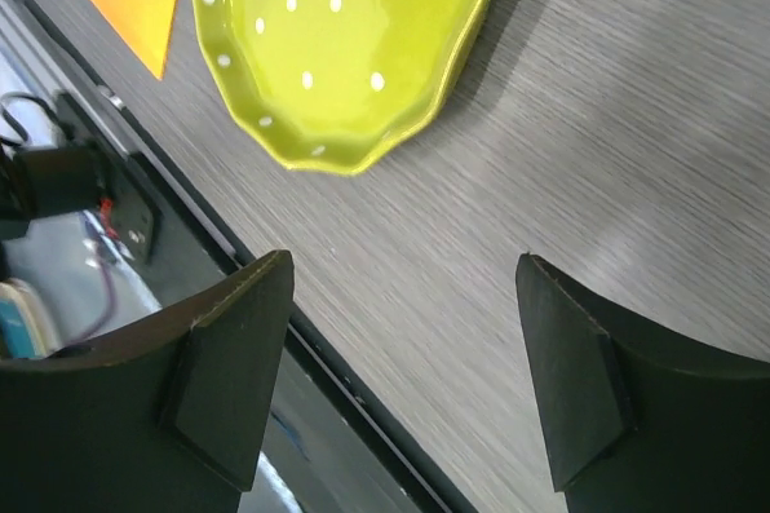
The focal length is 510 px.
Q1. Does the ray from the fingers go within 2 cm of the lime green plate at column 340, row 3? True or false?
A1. false

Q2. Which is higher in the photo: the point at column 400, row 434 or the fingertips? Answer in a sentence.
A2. The fingertips are higher in the photo.

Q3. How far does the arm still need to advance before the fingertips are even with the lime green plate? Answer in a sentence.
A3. For the fingertips to be even with the lime green plate, the arm must advance 14.3 cm.

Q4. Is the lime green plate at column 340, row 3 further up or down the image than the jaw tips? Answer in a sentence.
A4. In the image, the lime green plate at column 340, row 3 appears further up.

